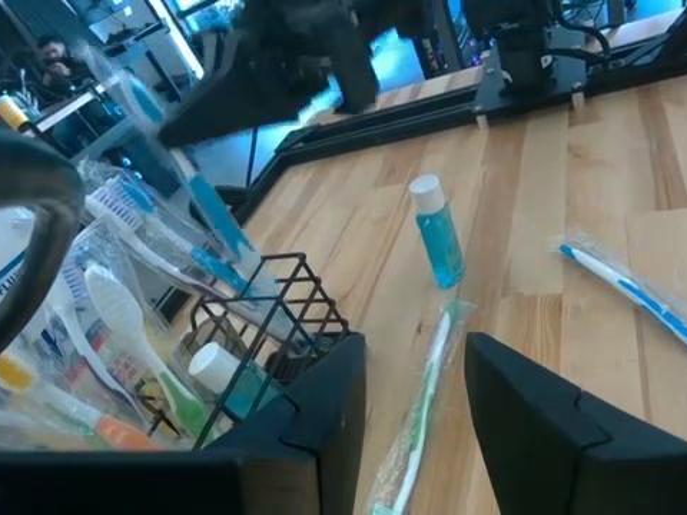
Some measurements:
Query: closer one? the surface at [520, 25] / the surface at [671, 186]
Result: surface at [671, 186]
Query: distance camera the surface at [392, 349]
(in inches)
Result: 13.7
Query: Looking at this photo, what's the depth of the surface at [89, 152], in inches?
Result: 131.4
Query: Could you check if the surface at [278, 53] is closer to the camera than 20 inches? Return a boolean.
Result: true
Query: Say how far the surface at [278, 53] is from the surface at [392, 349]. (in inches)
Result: 8.5
